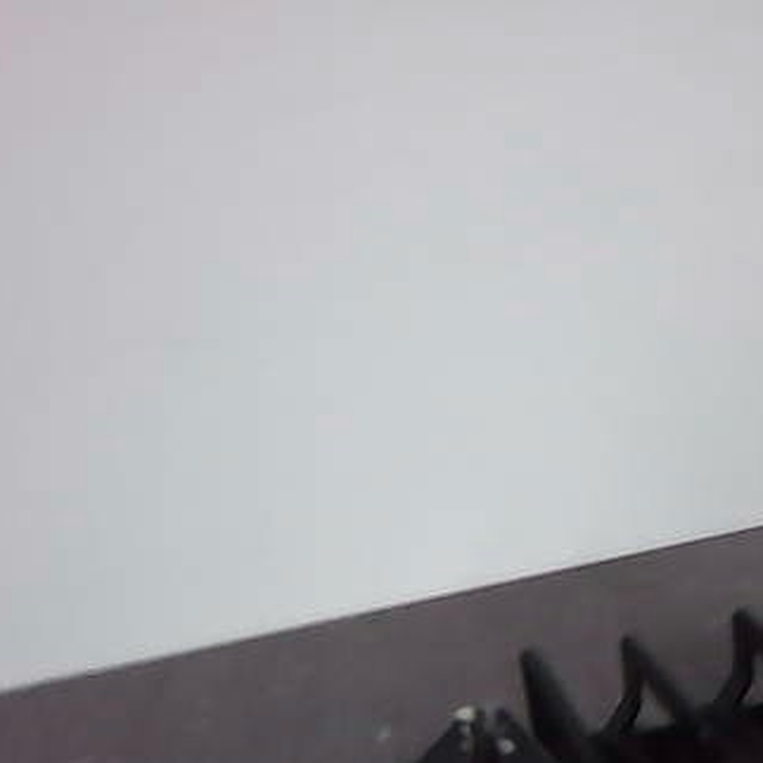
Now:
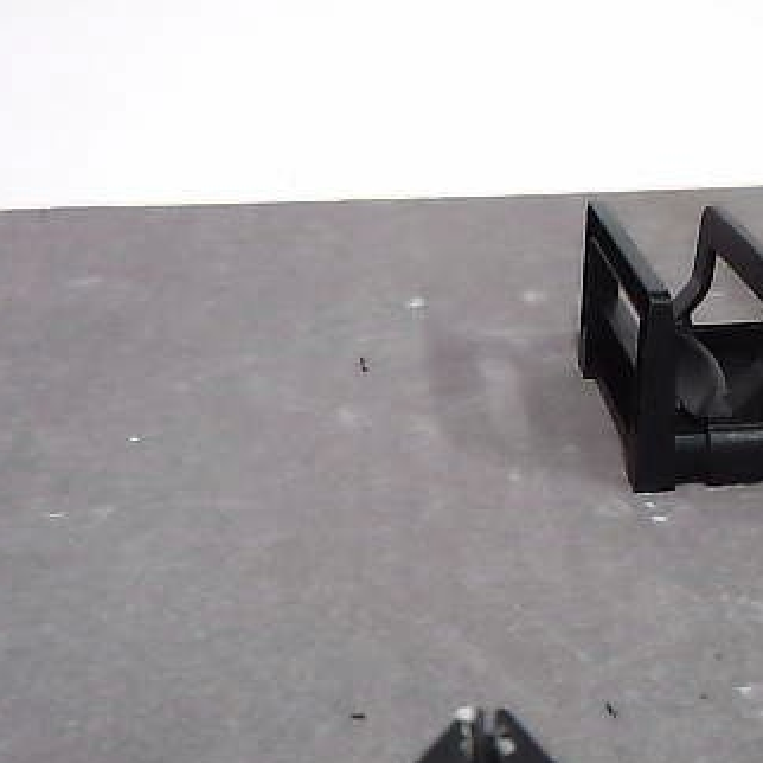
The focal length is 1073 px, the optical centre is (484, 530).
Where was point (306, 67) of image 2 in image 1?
[261, 522]
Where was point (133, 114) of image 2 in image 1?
[112, 588]
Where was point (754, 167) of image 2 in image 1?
[671, 528]
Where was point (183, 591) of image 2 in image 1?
out of view
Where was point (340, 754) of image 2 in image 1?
out of view
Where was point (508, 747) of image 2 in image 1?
on the gripper
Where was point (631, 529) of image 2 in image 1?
out of view
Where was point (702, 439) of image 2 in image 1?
out of view
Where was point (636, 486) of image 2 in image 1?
out of view
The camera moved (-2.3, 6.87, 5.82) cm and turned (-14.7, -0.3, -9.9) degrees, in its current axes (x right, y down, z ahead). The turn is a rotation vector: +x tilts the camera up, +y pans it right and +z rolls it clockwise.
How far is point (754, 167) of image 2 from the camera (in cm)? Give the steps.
Same point in image 1: (671, 528)
Lens distortion: small
Without the rotation = (671, 528) rotated by (14.7, 0.3, 9.9) degrees = (704, 282)
Shift in y = 282 - 167 = 115 px
Pixels from centre = 282 - 530 = -248 px
Depth = (focal length * move down - pixels from centre * move ahead) / shift = (1073 * 6.87 - (-248) * 5.82) / 115 = (7371.51 - (-1443.36)) / 115 = 8814.87 / 115 = 76.7 cm
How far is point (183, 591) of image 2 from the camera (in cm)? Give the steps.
Same point in image 1: out of view, so can't triangulate
Estimated depth ≈ 36.0 cm
